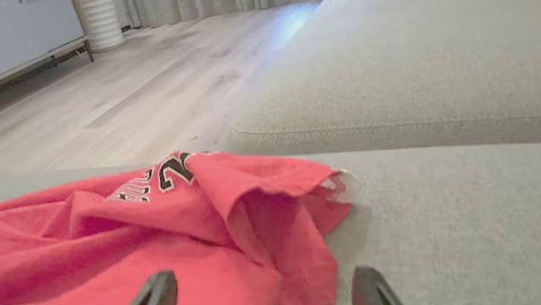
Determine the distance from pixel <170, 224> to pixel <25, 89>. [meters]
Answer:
2.888
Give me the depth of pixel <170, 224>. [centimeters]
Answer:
19.2
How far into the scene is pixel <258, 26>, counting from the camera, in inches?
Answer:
121.7
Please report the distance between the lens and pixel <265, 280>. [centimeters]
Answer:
17.4
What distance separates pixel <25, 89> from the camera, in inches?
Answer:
105.3
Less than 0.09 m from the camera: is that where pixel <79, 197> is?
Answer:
No
